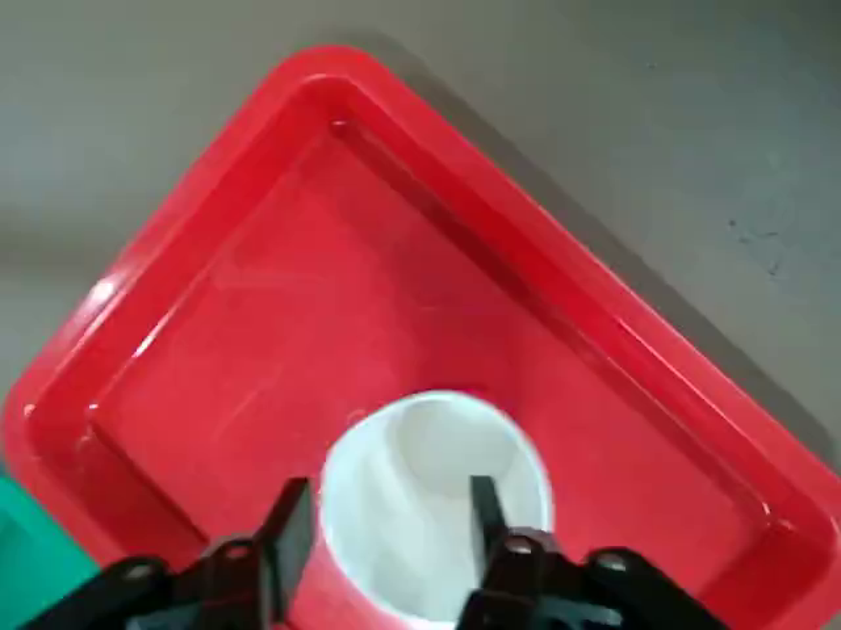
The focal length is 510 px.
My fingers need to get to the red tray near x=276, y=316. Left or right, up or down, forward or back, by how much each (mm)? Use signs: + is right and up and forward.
(-66, 42, 109)

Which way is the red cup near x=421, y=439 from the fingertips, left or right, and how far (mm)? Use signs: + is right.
8

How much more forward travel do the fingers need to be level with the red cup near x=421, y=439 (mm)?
55

